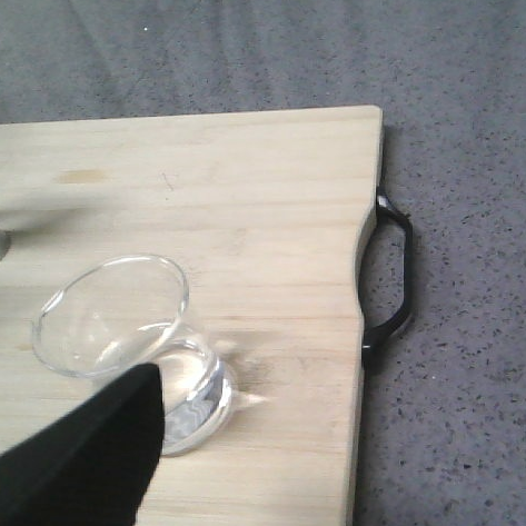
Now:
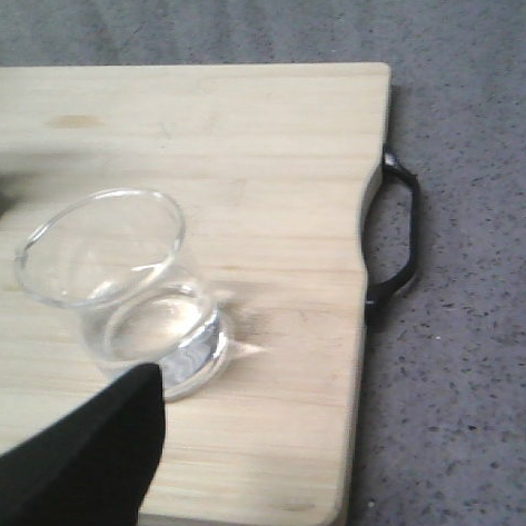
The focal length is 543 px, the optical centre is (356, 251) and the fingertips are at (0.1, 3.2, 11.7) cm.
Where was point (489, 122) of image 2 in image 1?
[478, 159]
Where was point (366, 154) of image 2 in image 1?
[360, 198]
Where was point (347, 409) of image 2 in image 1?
[346, 455]
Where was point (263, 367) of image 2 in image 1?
[265, 417]
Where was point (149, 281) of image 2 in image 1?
[157, 346]
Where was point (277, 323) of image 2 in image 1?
[278, 371]
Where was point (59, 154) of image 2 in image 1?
[67, 209]
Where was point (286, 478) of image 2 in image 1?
out of view
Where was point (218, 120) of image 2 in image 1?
[218, 170]
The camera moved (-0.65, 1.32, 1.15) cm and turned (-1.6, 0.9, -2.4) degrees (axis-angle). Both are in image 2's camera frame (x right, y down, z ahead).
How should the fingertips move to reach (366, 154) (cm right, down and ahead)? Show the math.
Match in image 1: (360, 198)
Lens distortion: small
Without the rotation = (360, 198) rotated by (1.6, -0.9, 2.4) degrees = (354, 183)
Disparity in y = 183 - 154 = 29 px
Pixels from centre = 183 - 251 = -68 px
Depth = (focal length * move down - pixels from centre * move ahead) / disparity = (543 * 1.32 - (-68) * 1.15) / 29 = (716.76 - (-78.2)) / 29 = 794.96 / 29 = 27.4 cm
Right of the camera = (x - centre x) * depth / focal length = (366 - 356) * 27.4 / 543 = 0.5 cm
Down from the camera = (y - centre y) * depth / focal length = (154 - 251) * 27.4 / 543 = -4.9 cm
From the fingertips = (right, down, depth) - fingertips = (0.5, -4.9, 27.4) - (0.1, 3.2, 11.7) = (0.4, -8.1, 15.7) cm
Is that point where the fingertips would close? no
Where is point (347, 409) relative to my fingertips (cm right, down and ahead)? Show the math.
Match in image 1: (346, 455)
Lens distortion: small
Without the rotation = (346, 455) rotated by (1.6, -0.9, 2.4) degrees = (329, 437)
Disparity in y = 437 - 409 = 28 px
Pixels from centre = 437 - 251 = 186 px
Depth = (focal length * move down - pixels from centre * move ahead) / disparity = (543 * 1.32 - 186 * 1.15) / 28 = (716.76 - 213.9) / 28 = 502.86 / 28 = 18.0 cm
Right of the camera = (x - centre x) * depth / focal length = (347 - 356) * 18.0 / 543 = -0.3 cm
Down from the camera = (y - centre y) * depth / focal length = (409 - 251) * 18.0 / 543 = 5.2 cm
From the fingertips = (right, down, depth) - fingertips = (-0.3, 5.2, 18.0) - (0.1, 3.2, 11.7) = (-0.4, 2.0, 6.3) cm
Is that point where the fingertips would close? no
